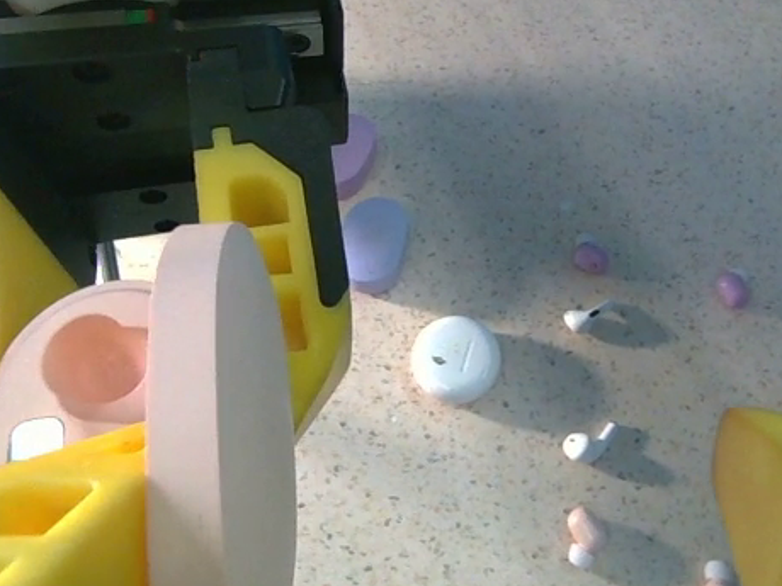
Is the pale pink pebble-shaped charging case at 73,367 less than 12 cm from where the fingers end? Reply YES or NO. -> YES
